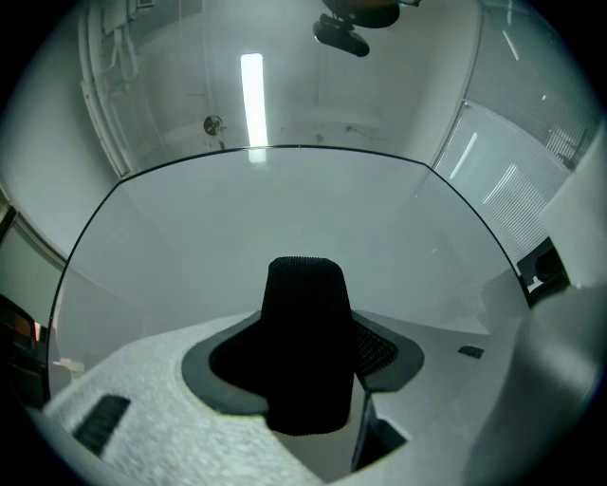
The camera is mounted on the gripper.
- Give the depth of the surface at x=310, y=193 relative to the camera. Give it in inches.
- Estimated at 8.7 inches.
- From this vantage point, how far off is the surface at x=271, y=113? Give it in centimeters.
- Looks like 150.4 centimeters.
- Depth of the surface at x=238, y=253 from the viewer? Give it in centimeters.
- It's about 14.6 centimeters away.
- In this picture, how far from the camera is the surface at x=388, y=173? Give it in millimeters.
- Approximately 320 millimeters.
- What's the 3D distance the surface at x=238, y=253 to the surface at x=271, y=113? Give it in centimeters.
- They're about 223.5 centimeters apart.
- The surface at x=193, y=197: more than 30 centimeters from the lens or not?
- no
